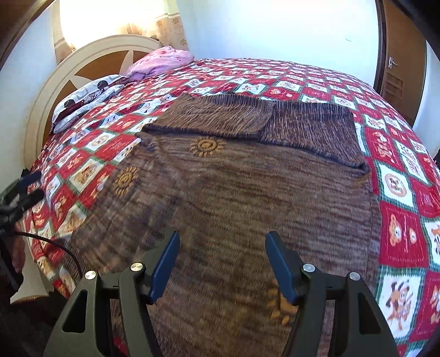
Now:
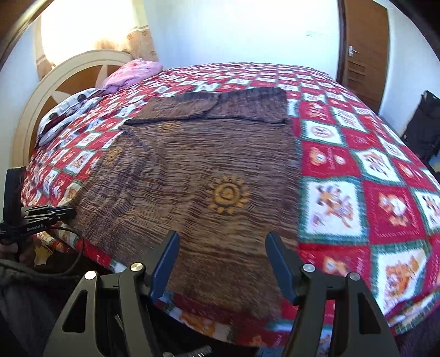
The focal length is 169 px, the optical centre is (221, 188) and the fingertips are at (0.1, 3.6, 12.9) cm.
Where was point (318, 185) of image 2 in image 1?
[393, 281]
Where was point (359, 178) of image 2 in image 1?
[426, 269]
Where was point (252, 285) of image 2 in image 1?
out of view
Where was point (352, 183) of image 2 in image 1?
[420, 276]
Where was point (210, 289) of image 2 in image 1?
out of view
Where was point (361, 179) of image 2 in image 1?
[426, 270]
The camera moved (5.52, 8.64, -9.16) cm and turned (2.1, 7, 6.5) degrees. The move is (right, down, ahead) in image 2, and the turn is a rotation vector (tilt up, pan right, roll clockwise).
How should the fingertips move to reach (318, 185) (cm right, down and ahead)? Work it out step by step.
Match in image 1: (393, 281)
Lens distortion: too large to triangulate
Estimated depth: about 19.8 cm
Right of the camera: about 12.9 cm
Down from the camera: about -0.5 cm
From the fingertips = (right, down, depth) - fingertips = (12.9, -0.5, 19.8) - (0.1, 3.6, 12.9) = (12.8, -4.1, 6.9) cm
If I closed now, would that point be between the fingertips? no
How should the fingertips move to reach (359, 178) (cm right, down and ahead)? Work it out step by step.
Match in image 1: (426, 269)
Lens distortion: too large to triangulate
Estimated depth: about 18.2 cm
Right of the camera: about 19.9 cm
Down from the camera: about -1.4 cm
From the fingertips = (right, down, depth) - fingertips = (19.9, -1.4, 18.2) - (0.1, 3.6, 12.9) = (19.8, -5.0, 5.3) cm
If I closed now, would that point be between the fingertips? no
